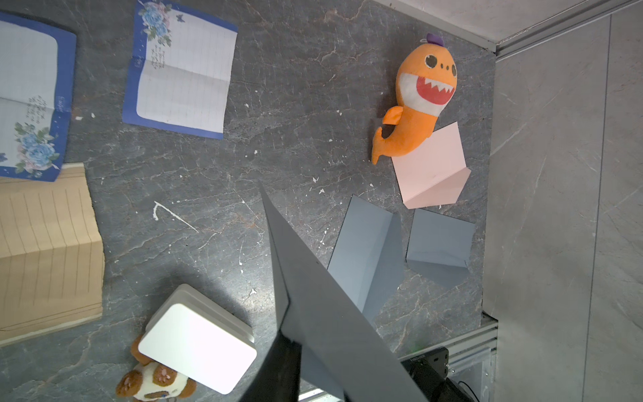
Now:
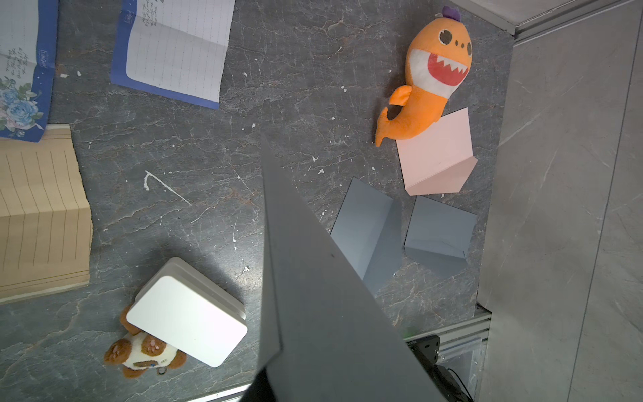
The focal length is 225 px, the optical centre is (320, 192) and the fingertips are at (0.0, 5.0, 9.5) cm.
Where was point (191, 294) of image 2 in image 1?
[200, 320]
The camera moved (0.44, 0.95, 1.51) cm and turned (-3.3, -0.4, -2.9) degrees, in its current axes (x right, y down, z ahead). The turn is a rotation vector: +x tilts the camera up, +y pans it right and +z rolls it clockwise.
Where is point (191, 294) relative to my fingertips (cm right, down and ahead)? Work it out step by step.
Match in image 1: (200, 320)
Lens distortion: small
Without the rotation = (200, 320) rotated by (3.3, 0.4, 2.9) degrees = (200, 297)
Shift in x = 200 − 191 = 9 px, too small to triangulate
Depth by eye ≈ 29.1 cm
Right of the camera ≈ -16.8 cm
Down from the camera ≈ 12.4 cm
Offset = (right, down, depth) − fingertips = (-16.8, 12.4, 29.1) − (0.0, 5.0, 9.5) = (-16.8, 7.4, 19.6) cm
Between the fingers? no
